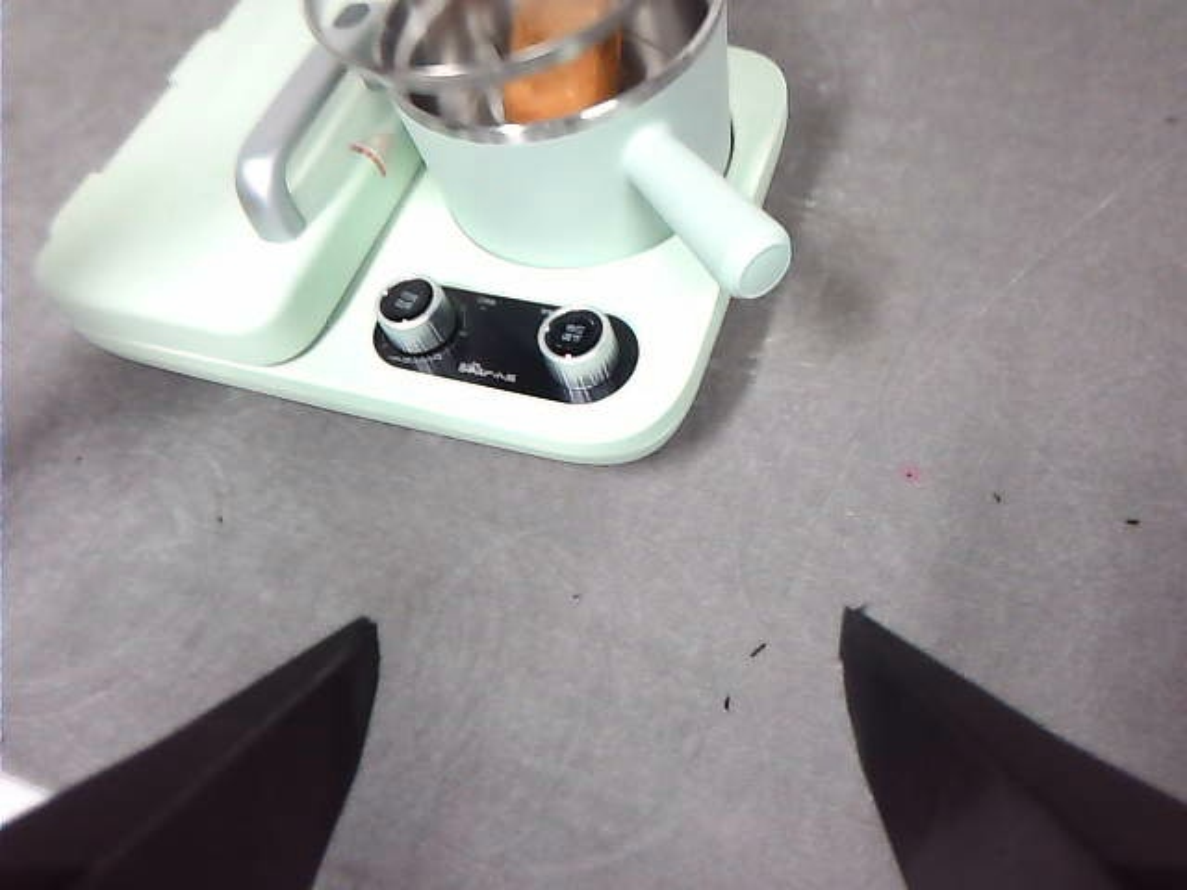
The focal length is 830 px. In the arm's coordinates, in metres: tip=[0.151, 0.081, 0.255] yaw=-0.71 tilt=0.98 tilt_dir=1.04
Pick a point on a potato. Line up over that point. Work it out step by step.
Potato: at (561, 73)
Going straight down, the gripper lands at: (764, 860)
Offset right in the picture ≈ -0.048 m
Offset up in the picture ≈ 0.292 m
Picture right, in the arm's axes = (cos(yaw), sin(yaw)) = (cos(-0.71), sin(-0.71)) = (0.758, -0.652)
Picture up, in the arm's axes = (-sin(yaw), cos(yaw)) = (0.652, 0.758)
Move = offset right × picture right + offset up × picture up = -0.048 × (0.758, -0.652) + 0.292 × (0.652, 0.758) = (0.154, 0.253) m
Goal = tip + move = (0.151, 0.081) + (0.154, 0.253) = (0.305, 0.334) m
Length of the move = √(0.154² + 0.253²) = 0.296 m
Lined up already (within 0.02 m)? 0.296 ≥ 0.02, so no
